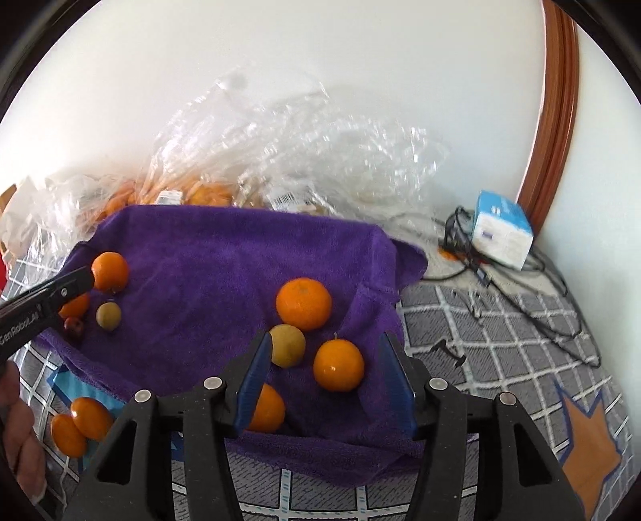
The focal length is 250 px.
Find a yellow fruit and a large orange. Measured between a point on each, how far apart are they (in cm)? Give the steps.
Yellow fruit: pixel (287, 346), depth ≈ 14.5 cm
Large orange: pixel (303, 303), depth ≈ 16.7 cm
Offset in the image plane ≈ 2.5 cm
Depth offset = 16.7 - 14.5 = 2.2 cm
Straight-line distance = sqrt(offset in the image plane^2 + depth offset^2) = sqrt(2.5^2 + 2.2^2) = 3.3 cm
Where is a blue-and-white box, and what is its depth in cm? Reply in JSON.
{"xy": [503, 228], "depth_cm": 25.9}
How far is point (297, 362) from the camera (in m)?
0.149
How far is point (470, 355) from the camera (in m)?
0.167
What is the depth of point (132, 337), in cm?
15.0
